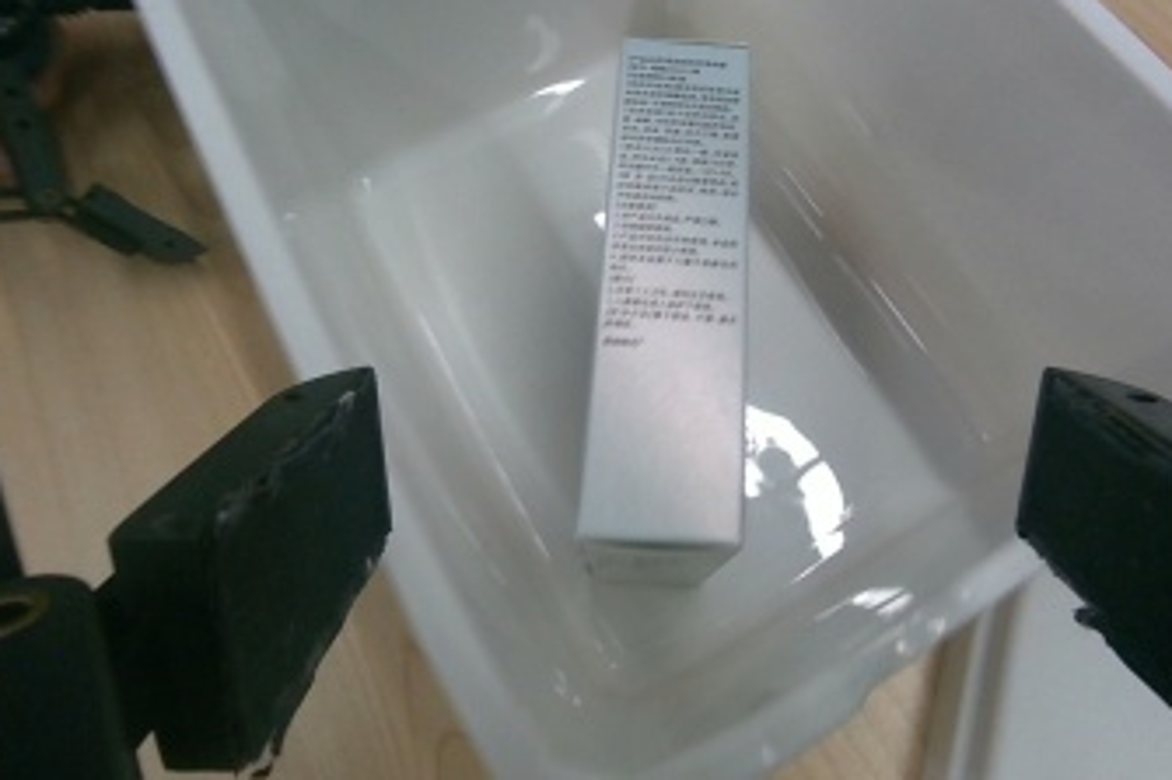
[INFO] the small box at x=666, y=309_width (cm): 3.3
